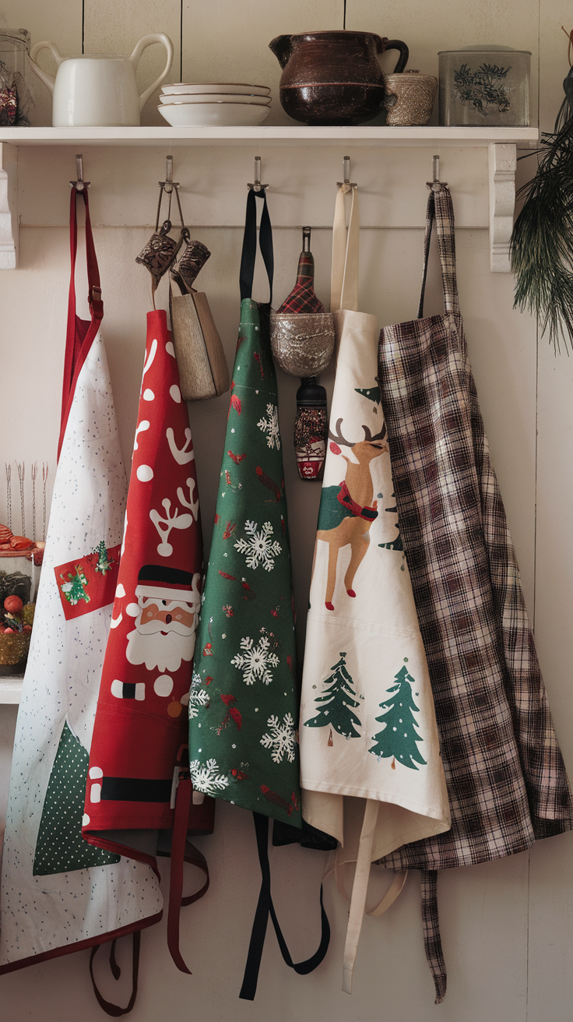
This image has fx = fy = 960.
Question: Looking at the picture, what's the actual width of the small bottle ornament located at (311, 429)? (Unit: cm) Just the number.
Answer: 4.3

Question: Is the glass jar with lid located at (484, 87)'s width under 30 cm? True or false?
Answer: true

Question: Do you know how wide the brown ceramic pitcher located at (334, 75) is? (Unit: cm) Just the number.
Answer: 15.0

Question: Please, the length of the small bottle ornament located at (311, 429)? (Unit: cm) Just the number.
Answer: 13.7

